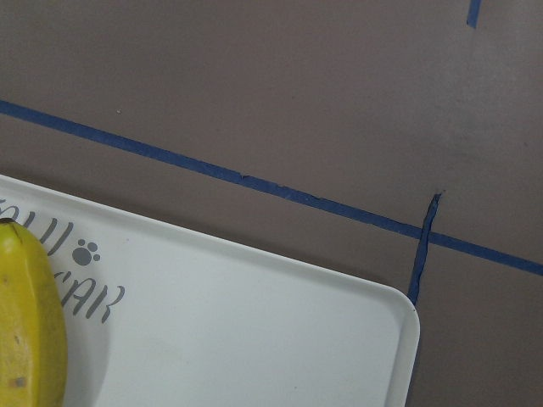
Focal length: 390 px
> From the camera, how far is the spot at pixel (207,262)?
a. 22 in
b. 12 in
b. 12 in
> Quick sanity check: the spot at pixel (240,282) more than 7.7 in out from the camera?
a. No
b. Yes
b. Yes
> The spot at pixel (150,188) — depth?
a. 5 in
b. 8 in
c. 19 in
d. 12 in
d. 12 in
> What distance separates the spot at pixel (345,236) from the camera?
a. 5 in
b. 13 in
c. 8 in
b. 13 in
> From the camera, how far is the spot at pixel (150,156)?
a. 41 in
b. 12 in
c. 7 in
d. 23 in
b. 12 in
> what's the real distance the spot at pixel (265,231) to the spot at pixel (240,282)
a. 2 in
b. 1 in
a. 2 in
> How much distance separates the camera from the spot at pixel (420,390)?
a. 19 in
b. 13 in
b. 13 in
